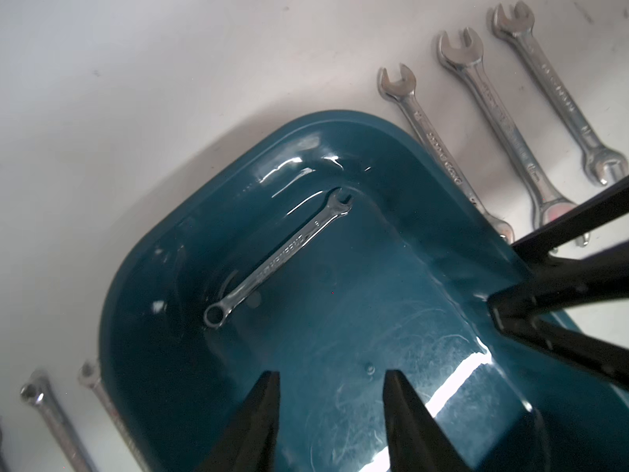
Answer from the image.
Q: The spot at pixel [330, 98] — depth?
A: 19 cm
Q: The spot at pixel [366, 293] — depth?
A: 17 cm
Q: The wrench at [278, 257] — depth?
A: 18 cm
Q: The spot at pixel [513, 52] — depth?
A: 19 cm
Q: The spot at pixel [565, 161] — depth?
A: 17 cm
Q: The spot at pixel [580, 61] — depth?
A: 18 cm
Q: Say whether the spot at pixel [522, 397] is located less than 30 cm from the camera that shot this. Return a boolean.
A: True
